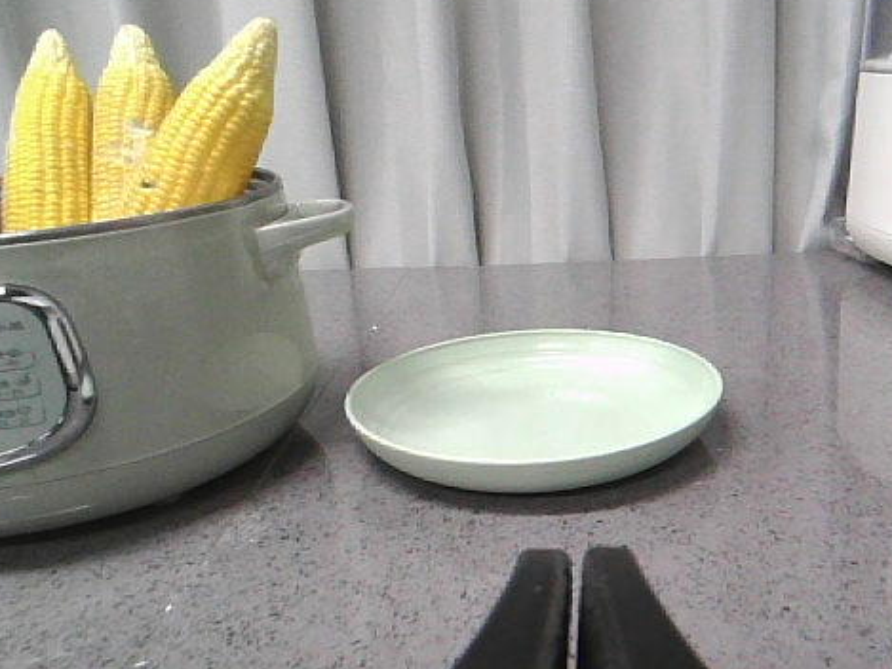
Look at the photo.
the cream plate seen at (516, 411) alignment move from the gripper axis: Left by 3.2 cm, down by 13.0 cm.
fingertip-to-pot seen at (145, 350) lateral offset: Left by 17.7 cm.
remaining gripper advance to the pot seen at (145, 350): 27.0 cm.
